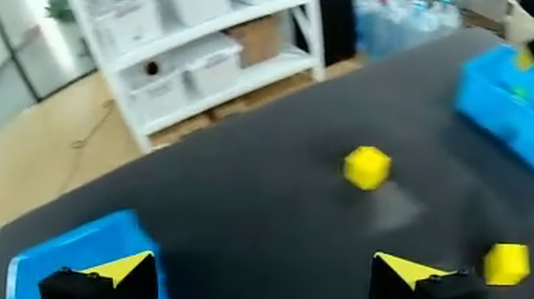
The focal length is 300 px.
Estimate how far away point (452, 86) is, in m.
0.42
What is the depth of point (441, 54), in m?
0.50
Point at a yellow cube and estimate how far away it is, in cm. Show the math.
Pixel: (366, 169)
Edges: (353, 184), (379, 150)
Size in pixels = sqrt((379 - 353)^2 + (184 - 150)^2) = 43 px
Actual size ≈ 4.7 cm
Depth = focal length * actual size / size in pixels = 300 * 4.7 / 43 = 32.8 cm
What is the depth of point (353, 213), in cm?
29.8
